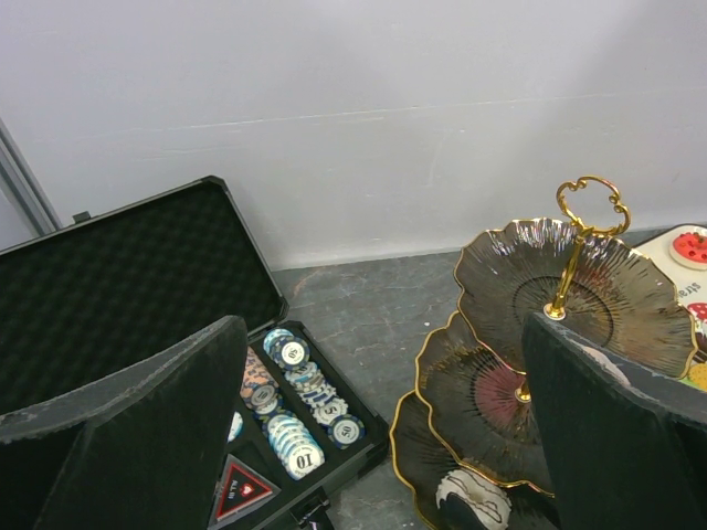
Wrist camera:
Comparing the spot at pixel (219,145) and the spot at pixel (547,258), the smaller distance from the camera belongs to the spot at pixel (547,258).
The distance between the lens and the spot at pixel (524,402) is 421 millimeters.
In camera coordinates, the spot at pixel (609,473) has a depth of 87 millimeters.
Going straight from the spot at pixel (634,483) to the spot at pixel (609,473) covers 10 millimeters.
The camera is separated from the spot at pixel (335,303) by 708 millimeters.
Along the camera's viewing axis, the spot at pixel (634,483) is 78 millimeters out.
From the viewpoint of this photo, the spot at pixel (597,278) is 366 millimeters away.
